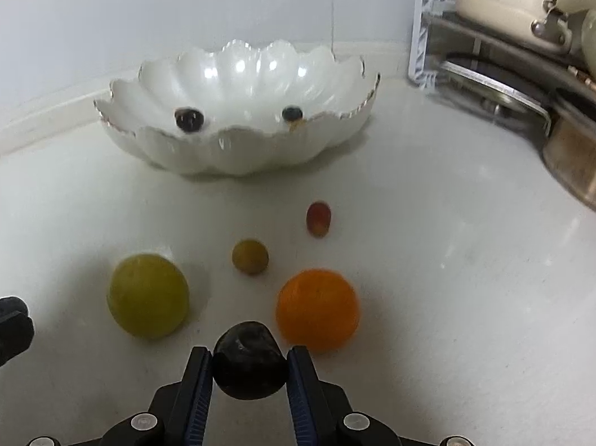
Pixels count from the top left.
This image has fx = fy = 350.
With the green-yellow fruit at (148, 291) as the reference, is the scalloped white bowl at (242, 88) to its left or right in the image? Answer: right
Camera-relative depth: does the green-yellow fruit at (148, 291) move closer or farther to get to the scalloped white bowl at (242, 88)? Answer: farther
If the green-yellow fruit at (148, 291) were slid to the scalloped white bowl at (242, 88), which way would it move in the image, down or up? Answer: up
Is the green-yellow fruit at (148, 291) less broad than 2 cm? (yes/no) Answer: no
